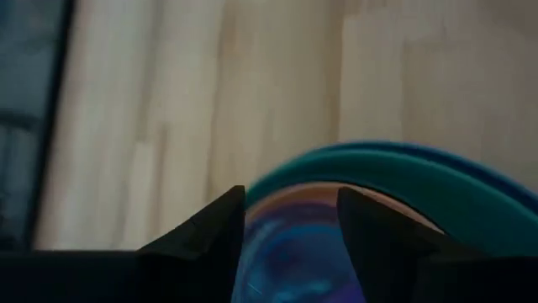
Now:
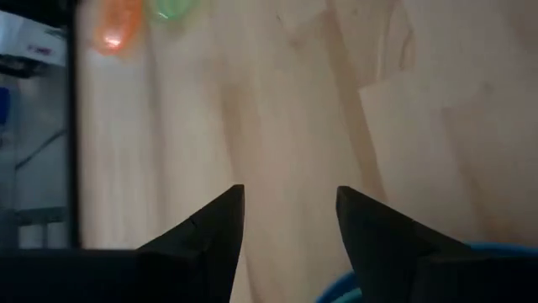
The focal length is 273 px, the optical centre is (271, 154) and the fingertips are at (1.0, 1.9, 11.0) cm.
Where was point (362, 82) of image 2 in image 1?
[349, 10]
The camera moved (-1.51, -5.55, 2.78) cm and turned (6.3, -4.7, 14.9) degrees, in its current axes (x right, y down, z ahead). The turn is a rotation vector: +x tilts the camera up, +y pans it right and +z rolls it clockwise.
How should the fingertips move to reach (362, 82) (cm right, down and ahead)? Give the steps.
Match in image 1: (349, 10)
Lens distortion: small
With the camera's turn undone = (349, 10) rotated by (-6.3, 4.7, -14.9) degrees = (334, 26)
Parallax in y = 26 - 82 = -56 px
Pixels from centre = 26 - 154 = -128 px
Depth = (focal length · move down - pixels from centre · move ahead) / parallax = (273 · (-5.55) - (-128) · 2.78) / (-56) = (-1515.15 - (-355.84)) / (-56) = -1159.31 / (-56) = 20.7 cm
Right of the camera = (x - centre x) · depth / focal length = (362 - 271) · 20.7 / 273 = 6.9 cm
Down from the camera = (y - centre y) · depth / focal length = (82 - 154) · 20.7 / 273 = -5.5 cm
Offset = (right, down, depth) - fingertips = (6.9, -5.5, 20.7) - (1.0, 1.9, 11.0) = (5.9, -7.4, 9.7) cm
Would closing now pinch that exact spot? no
